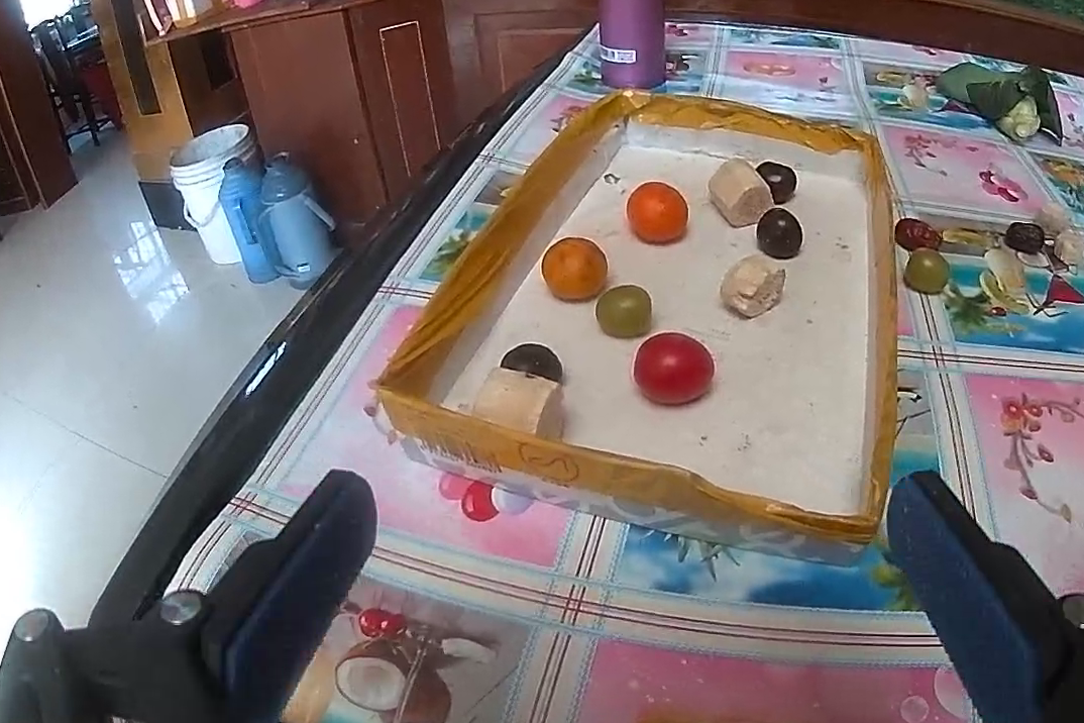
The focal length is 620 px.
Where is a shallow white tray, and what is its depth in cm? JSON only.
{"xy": [800, 409], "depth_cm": 25.5}
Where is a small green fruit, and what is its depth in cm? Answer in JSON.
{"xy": [622, 309], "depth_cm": 28.4}
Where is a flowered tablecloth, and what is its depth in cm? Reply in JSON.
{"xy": [741, 692], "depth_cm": 15.9}
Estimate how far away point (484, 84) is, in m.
1.501
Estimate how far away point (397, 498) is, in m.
0.222
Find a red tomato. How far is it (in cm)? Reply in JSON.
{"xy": [672, 367], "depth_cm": 24.8}
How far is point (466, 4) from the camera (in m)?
1.364
